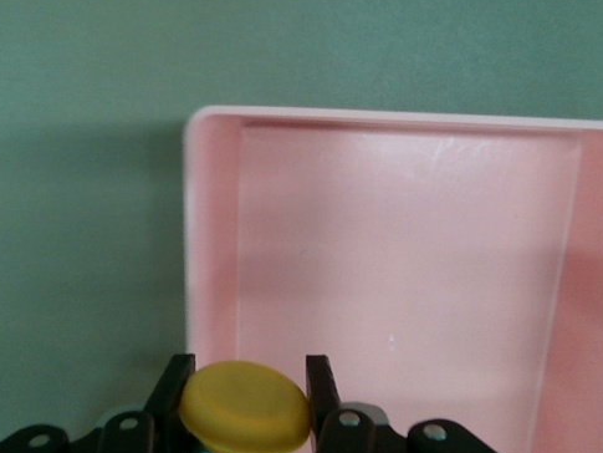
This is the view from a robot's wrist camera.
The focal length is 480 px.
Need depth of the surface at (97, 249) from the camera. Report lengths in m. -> around 0.336 metres
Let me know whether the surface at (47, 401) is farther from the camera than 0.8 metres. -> no
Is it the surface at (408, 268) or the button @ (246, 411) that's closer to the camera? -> the button @ (246, 411)
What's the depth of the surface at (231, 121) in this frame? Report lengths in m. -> around 0.265 metres
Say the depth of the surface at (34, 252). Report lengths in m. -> around 0.338 metres
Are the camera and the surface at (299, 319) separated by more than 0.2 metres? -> yes
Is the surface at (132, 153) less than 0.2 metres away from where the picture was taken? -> no
